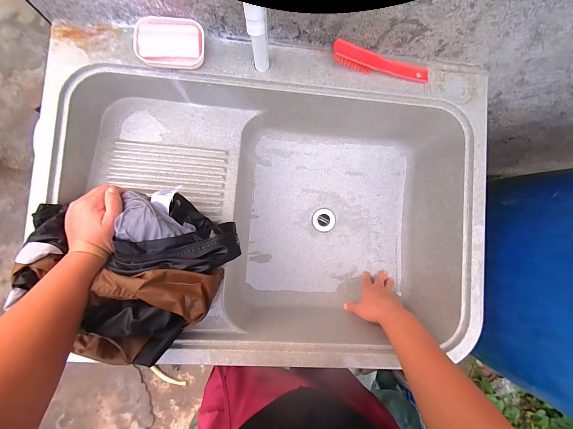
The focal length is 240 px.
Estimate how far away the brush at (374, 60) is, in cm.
43.6
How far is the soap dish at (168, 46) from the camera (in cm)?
40.5
